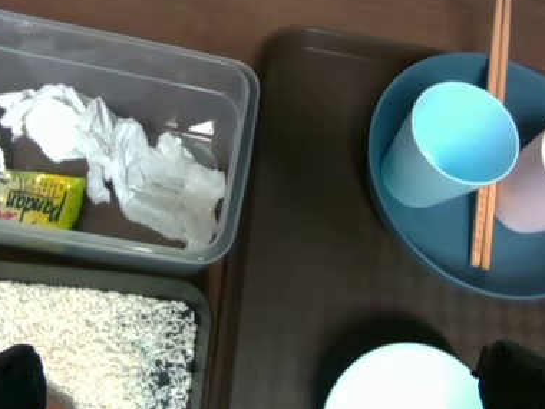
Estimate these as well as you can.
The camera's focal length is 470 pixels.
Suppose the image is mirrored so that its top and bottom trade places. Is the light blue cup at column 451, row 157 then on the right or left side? right
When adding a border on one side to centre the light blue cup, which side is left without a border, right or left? left
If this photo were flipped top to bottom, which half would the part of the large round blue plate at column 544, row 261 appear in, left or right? right
